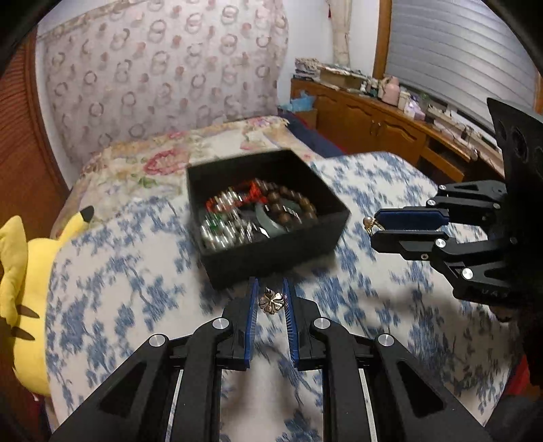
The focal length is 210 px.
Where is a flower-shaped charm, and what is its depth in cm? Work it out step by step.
Position in the image: (270, 302)
Edges: (266, 313), (278, 292)
Apparent span = √((278 - 266)² + (313 - 292)²) = 24 px
Real span ≈ 1.5 cm
Distance = focal length · real span / apparent span = 210 · 1.5 / 24 = 13.1 cm
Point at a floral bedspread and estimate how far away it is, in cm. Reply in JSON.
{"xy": [112, 286], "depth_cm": 16.7}
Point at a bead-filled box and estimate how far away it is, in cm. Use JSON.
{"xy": [265, 211], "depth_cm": 21.0}
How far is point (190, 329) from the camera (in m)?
0.150
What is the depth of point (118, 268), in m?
0.183
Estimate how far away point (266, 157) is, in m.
0.241
